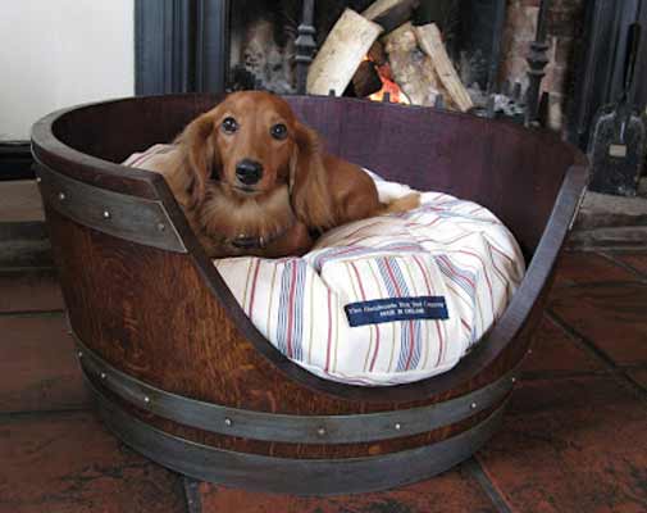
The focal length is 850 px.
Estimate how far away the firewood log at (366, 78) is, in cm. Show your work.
Opposite edges: (367, 58), (367, 97)
Physical span ≈ 12.3 cm
Apparent span = 97 − 58 = 39 px
Depth = focal length × physical span / apparent span = 850 × 12.3 / 39 = 268.1 cm
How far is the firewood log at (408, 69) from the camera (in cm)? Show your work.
Opposite edges: (394, 30), (429, 106)
Physical span ≈ 27.0 cm
Apparent span = √((429 − 394)² + (106 − 30)²) = 84 px
Depth = focal length × physical span / apparent span = 850 × 27.0 / 84 = 273.2 cm
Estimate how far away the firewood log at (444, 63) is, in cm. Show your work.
Opposite edges: (423, 25), (463, 111)
Physical span ≈ 30.6 cm
Apparent span = √((463 − 423)² + (111 − 25)²) = 95 px
Depth = focal length × physical span / apparent span = 850 × 30.6 / 95 = 273.8 cm
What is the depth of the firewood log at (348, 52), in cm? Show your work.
Opposite edges: (361, 15), (312, 95)
Physical span ≈ 28.6 cm
Apparent span = √((361 − 312)² + (95 − 15)²) = 94 px
Depth = focal length × physical span / apparent span = 850 × 28.6 / 94 = 258.6 cm
